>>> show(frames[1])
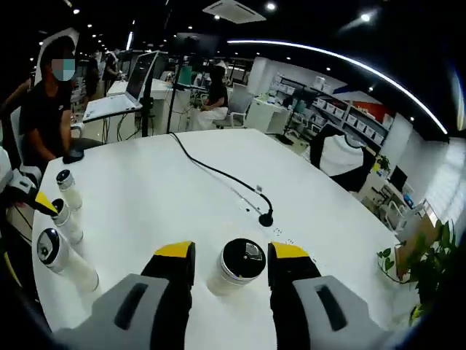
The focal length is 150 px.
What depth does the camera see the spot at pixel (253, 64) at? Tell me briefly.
4.86 meters from the camera.
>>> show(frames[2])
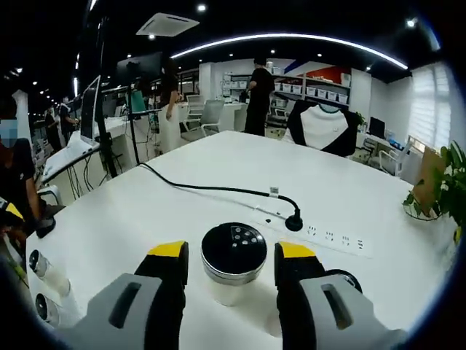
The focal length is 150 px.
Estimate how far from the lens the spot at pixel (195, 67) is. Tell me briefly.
4.94 meters.
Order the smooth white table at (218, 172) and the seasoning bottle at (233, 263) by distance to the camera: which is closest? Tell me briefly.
The seasoning bottle is the nearer one.
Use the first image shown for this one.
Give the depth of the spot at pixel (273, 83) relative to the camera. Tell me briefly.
The depth is 4.87 meters.
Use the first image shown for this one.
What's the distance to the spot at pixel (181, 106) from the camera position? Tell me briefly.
Depth: 1.86 meters.
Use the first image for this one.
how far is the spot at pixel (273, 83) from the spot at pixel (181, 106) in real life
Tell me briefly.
It's about 4.53 meters.
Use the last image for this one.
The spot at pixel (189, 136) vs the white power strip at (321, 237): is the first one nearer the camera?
no
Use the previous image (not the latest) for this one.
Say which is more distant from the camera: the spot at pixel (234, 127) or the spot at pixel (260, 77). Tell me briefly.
My answer is the spot at pixel (260, 77).
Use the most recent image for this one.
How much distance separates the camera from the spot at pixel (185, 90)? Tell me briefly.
5.48 meters or so.
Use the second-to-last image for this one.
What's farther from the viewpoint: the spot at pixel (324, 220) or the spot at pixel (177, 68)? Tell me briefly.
The farther one is the spot at pixel (177, 68).
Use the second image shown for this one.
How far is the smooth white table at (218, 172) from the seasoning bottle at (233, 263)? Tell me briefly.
Just about 0.39 meters.
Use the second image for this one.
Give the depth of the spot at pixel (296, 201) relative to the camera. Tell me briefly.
Maybe 0.35 meters.
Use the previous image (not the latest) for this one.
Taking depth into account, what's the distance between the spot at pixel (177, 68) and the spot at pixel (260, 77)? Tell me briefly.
About 4.74 meters, straight-line.
